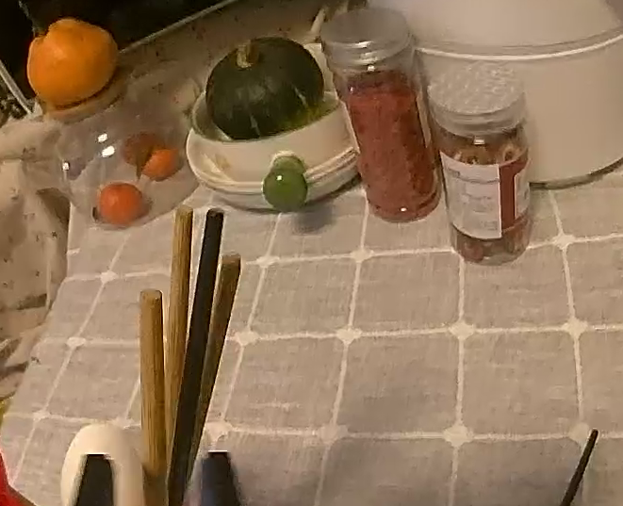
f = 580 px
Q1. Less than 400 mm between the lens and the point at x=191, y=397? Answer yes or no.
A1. Yes

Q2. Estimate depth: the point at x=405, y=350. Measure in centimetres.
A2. 35.0 cm

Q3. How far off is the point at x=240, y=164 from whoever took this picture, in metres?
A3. 0.438 m

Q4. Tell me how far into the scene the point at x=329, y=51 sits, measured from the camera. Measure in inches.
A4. 14.0 in

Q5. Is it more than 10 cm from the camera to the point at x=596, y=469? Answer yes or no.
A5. Yes

